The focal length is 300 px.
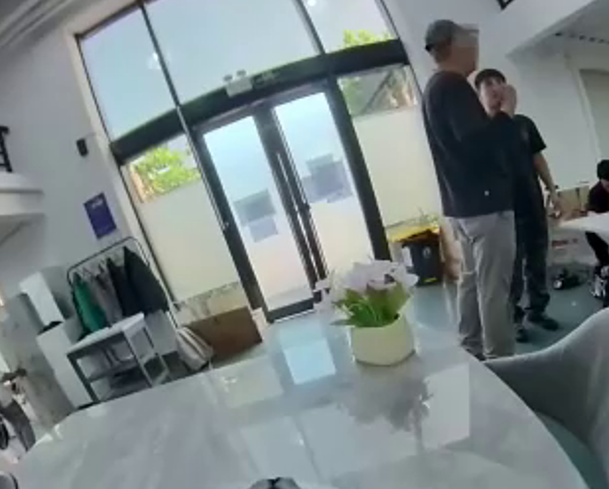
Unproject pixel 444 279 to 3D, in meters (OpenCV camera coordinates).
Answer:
(1.528, 0.318, 3.138)

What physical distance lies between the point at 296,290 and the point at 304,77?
237.5 centimetres

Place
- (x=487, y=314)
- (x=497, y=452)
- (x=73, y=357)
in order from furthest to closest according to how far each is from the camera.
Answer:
1. (x=73, y=357)
2. (x=487, y=314)
3. (x=497, y=452)

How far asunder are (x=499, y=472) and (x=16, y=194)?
4.120 meters

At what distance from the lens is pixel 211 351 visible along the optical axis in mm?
2832

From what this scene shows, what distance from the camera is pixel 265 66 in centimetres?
329.9

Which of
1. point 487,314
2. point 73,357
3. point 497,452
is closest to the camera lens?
point 497,452

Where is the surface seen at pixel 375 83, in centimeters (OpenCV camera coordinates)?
(80.5, -185.4, 340.7)

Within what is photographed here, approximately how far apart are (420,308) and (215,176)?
252.7 cm

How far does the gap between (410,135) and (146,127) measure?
294.0 cm

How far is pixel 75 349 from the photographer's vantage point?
6.473ft

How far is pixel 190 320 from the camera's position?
313.2 cm

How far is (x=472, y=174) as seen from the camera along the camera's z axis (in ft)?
4.211

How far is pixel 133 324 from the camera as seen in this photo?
7.113 ft

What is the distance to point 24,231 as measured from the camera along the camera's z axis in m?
2.802

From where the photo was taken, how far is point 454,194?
4.456ft

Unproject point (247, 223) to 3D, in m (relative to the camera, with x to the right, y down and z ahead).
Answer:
(-0.629, -0.242, 3.350)

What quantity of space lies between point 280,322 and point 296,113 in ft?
7.673

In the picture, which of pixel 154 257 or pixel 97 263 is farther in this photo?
pixel 154 257

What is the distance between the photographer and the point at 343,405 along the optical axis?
0.432 metres

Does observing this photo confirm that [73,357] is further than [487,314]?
Yes

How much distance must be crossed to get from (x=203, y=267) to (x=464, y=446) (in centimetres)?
333.4

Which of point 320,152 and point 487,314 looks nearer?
point 487,314
